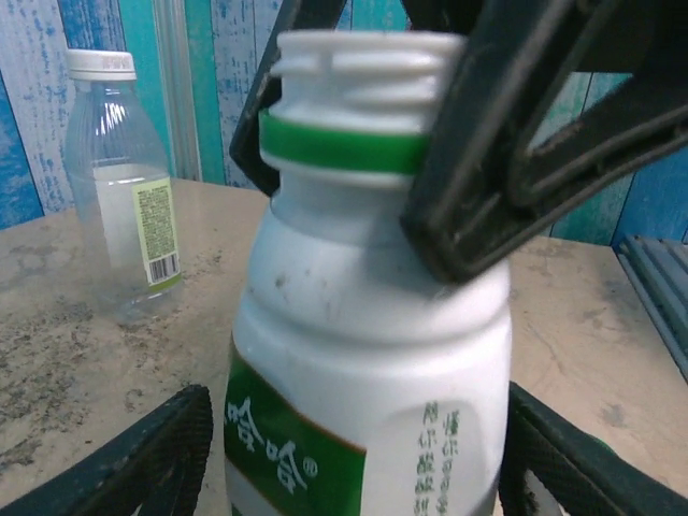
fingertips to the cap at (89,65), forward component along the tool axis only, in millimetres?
220 millimetres
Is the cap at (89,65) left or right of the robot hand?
left
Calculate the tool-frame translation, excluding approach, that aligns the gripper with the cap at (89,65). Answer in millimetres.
left: 165 millimetres, then up: 63 millimetres
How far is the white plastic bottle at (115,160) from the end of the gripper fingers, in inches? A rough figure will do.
11 inches
